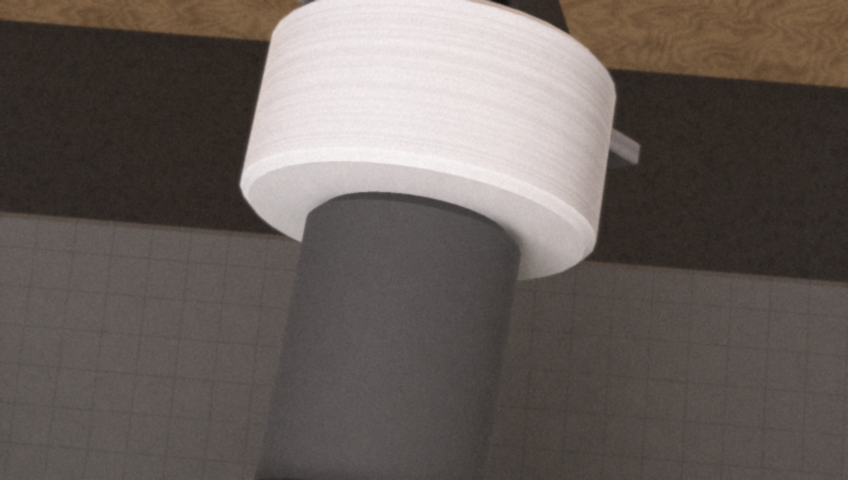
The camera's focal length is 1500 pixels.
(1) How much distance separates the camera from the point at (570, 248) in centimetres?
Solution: about 33.3 centimeters
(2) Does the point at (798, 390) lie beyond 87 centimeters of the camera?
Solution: no
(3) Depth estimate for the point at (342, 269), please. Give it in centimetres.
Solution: about 31.1 centimeters
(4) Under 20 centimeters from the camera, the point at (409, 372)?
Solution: no
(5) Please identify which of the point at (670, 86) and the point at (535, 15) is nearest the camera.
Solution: the point at (535, 15)
